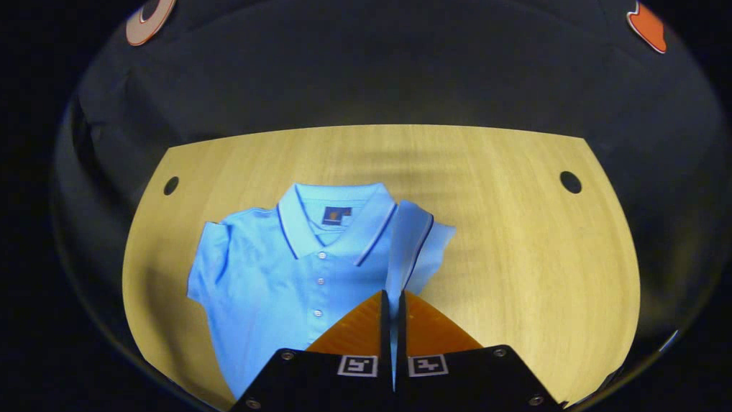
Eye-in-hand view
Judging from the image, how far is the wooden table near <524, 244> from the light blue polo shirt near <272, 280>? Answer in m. 0.348 m
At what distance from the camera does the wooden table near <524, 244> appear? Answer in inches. 10.3 in
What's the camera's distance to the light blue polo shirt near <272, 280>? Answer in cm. 27.9 cm
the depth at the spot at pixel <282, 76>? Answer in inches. 11.5 in
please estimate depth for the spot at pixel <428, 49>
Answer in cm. 23.3 cm
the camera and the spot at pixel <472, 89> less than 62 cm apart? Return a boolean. True
